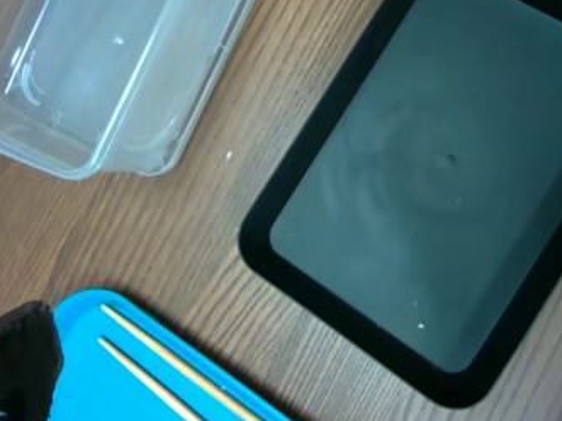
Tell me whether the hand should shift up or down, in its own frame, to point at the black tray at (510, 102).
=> down
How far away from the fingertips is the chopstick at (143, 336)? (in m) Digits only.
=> 0.361
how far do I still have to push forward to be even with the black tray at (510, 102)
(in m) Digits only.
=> 0.287
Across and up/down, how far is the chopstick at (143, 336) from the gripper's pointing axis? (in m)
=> left: 0.132 and down: 0.238
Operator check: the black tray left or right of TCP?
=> right
